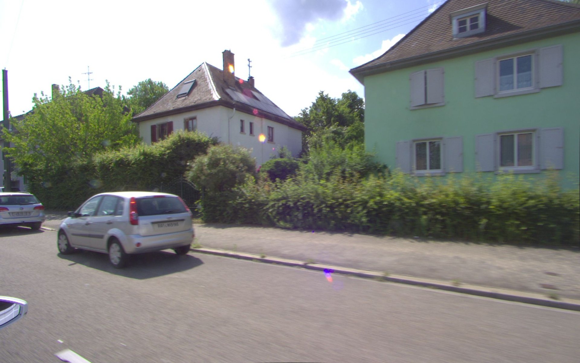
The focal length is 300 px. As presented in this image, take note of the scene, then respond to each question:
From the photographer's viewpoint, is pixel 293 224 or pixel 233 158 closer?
pixel 293 224

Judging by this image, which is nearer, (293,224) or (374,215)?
(374,215)

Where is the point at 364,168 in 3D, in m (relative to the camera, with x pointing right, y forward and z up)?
(3.56, 14.21, 0.84)

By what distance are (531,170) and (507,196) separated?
5.28 m

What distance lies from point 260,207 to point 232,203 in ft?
4.28

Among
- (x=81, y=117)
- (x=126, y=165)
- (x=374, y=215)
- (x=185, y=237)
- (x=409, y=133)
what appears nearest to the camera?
(x=185, y=237)

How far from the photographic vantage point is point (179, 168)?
54.9 ft

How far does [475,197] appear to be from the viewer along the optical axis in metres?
7.84

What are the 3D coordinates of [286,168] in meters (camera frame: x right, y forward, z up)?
(-0.21, 16.57, 0.97)

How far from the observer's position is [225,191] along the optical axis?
45.4ft

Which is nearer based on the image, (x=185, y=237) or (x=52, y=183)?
(x=185, y=237)

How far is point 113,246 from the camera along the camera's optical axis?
5.88 m

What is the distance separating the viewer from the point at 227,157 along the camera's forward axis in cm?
1306

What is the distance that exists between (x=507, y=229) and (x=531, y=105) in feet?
23.0

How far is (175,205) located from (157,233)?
1.21m

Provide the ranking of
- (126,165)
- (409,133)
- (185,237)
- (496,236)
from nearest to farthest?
(185,237)
(496,236)
(409,133)
(126,165)

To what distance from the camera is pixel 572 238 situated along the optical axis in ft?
22.4

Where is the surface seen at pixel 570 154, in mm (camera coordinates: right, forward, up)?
(10310, 10933, 1166)

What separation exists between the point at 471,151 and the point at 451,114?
1.74 metres

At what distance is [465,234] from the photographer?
309 inches

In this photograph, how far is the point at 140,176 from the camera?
50.3ft

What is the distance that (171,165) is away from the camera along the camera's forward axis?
1656 centimetres

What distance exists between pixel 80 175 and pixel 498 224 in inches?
824
